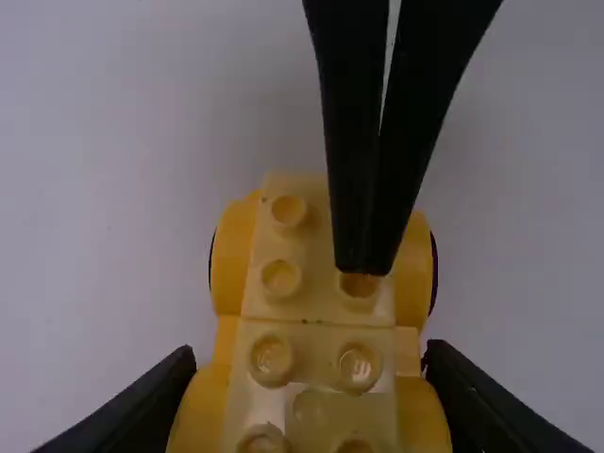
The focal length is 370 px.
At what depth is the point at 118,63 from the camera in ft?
0.584

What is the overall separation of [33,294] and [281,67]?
13.7 cm

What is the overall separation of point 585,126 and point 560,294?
0.269 ft

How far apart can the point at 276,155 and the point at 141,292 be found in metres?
0.070

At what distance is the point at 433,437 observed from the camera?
67mm

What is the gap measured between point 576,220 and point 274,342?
0.397 ft

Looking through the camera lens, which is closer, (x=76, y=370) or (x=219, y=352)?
(x=219, y=352)

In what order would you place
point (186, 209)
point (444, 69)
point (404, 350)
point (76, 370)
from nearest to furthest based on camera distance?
point (444, 69), point (404, 350), point (76, 370), point (186, 209)

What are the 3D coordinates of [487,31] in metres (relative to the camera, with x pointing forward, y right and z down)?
(0.189, 0.092, -0.103)

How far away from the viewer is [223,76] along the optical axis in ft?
0.563

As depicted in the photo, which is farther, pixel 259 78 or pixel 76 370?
pixel 259 78

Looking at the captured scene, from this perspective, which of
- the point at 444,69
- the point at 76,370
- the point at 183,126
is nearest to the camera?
the point at 444,69

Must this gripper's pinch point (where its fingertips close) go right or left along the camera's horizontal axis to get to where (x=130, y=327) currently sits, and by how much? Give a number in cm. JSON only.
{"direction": "left", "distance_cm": 5.5}

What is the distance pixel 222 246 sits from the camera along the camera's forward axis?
8.8cm

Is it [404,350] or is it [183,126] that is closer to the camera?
[404,350]

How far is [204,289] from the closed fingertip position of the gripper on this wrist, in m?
0.045

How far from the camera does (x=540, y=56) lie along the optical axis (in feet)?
0.585

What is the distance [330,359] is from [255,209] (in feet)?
0.134

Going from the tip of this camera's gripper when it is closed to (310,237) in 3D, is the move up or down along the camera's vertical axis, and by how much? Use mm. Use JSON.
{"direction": "up", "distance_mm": 33}

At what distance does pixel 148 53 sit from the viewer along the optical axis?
0.596 feet

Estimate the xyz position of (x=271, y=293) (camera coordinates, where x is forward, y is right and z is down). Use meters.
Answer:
(0.071, -0.008, 0.012)

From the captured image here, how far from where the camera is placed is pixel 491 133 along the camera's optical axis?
0.152m

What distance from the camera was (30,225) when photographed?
0.430 ft

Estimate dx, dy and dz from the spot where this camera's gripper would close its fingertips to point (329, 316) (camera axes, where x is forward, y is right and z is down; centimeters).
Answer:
(-2.4, 0.3, -1.8)

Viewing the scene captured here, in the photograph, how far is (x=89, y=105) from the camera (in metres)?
0.163

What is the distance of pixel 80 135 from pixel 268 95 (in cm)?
8.1

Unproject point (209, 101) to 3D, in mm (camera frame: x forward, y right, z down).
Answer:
(163, -45, -57)
